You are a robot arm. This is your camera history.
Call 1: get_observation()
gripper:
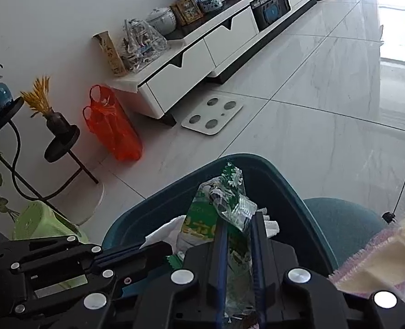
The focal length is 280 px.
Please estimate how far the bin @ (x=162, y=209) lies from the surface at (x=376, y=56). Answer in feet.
about 5.2 feet

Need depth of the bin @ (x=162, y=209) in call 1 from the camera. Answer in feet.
about 0.9 feet

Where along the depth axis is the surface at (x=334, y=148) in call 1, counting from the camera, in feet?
about 3.3 feet

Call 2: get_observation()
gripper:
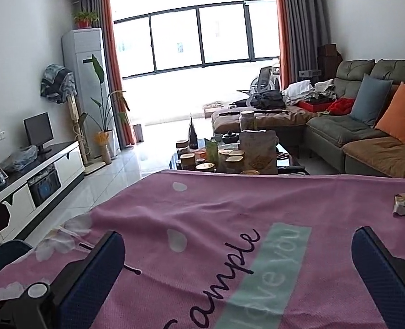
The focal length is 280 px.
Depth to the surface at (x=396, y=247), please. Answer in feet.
about 0.7 feet

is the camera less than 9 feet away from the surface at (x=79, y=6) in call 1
yes

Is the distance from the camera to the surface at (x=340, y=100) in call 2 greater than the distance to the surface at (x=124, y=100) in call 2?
no

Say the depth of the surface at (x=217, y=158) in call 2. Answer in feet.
about 3.8 feet

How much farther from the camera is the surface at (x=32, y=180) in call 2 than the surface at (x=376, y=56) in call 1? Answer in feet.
1.8 feet

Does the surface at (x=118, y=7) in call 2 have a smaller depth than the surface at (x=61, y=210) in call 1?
no

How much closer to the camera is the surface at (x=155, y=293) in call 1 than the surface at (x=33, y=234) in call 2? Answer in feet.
5.4 feet

